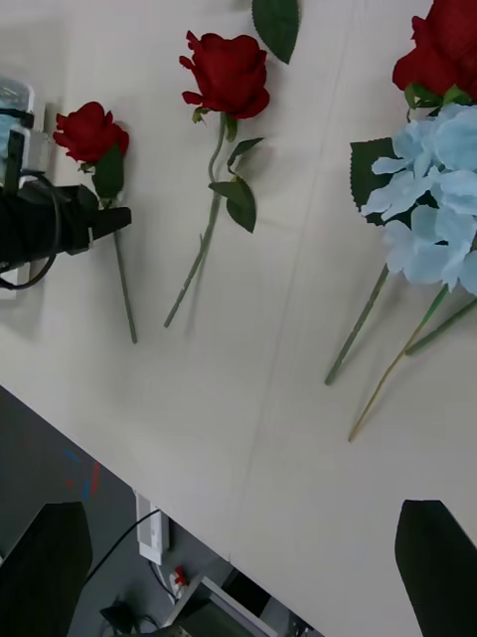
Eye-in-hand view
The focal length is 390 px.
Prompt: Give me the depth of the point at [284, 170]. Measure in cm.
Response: 38.8

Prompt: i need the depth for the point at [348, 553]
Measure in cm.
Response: 37.8

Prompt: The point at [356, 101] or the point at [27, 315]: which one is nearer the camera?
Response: point at [356, 101]

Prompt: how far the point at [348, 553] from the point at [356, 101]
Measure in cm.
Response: 42.4

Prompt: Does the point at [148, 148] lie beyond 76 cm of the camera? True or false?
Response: False

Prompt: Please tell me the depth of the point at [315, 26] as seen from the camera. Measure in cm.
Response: 36.1

